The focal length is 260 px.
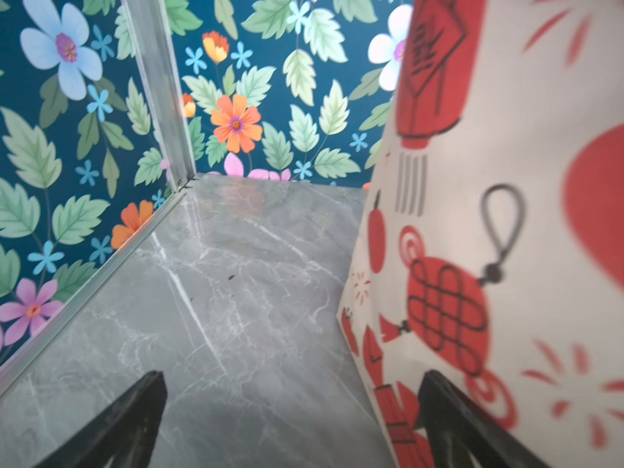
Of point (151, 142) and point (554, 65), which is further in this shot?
point (151, 142)

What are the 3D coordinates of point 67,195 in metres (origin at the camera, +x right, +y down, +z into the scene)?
(-0.280, -0.041, 0.280)

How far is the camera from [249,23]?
360 millimetres

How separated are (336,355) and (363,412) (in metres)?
0.041

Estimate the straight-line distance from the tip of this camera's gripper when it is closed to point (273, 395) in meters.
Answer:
0.110

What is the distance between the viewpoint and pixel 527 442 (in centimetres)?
6.9

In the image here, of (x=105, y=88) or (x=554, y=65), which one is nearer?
(x=554, y=65)

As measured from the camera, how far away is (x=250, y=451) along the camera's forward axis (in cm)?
15.9

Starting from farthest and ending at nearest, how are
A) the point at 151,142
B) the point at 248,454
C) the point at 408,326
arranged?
the point at 151,142 > the point at 248,454 > the point at 408,326

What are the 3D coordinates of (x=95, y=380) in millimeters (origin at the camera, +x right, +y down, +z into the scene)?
(-160, 101, 180)

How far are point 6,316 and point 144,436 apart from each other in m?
0.283

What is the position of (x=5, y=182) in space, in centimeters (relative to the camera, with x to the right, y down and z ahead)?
(-28.3, -4.5, 22.2)

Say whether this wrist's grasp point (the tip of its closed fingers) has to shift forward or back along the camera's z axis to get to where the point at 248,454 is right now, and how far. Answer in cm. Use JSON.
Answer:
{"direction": "forward", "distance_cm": 6.4}

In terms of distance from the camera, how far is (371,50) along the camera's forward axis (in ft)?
1.214

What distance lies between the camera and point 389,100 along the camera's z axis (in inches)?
15.80

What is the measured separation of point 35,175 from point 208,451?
0.297 meters

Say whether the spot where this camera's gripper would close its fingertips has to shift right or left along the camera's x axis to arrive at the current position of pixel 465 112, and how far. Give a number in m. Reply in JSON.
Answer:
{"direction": "right", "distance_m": 0.054}

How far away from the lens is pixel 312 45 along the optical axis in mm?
370

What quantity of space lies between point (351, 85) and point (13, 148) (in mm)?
397

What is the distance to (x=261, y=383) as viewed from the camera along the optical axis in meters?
0.189

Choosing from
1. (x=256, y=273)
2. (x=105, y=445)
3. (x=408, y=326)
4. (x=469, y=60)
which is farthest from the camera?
(x=256, y=273)

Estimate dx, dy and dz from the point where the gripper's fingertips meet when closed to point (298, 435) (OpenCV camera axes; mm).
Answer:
(-2, 70, 74)

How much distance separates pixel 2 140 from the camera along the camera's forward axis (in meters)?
0.217

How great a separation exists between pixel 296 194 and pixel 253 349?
0.808ft

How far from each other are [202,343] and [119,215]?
0.261m

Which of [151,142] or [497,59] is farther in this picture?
[151,142]

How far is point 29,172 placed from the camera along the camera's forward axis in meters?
0.241
